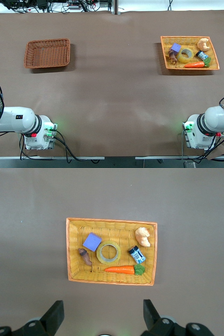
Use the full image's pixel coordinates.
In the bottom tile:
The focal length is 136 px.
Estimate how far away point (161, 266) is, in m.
0.67
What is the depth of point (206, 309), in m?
0.70
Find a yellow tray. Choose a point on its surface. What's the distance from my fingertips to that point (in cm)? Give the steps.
Where the fingertips would meet: at (104, 301), depth: about 16.4 cm
Yellow tray: at (70, 252), depth: about 60.0 cm
Forward = object depth - fingertip depth = 60.0 - 16.4 = 43.6 cm
Right of the fingertips: about -17.8 cm
Down from the fingertips: about -6.0 cm
Straight-line distance = sqrt(forward^2 + right^2 + down^2) = sqrt(43.6^2 + (-17.8)^2 + (-6.0)^2) = 47.5 cm
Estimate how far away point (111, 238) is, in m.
0.65
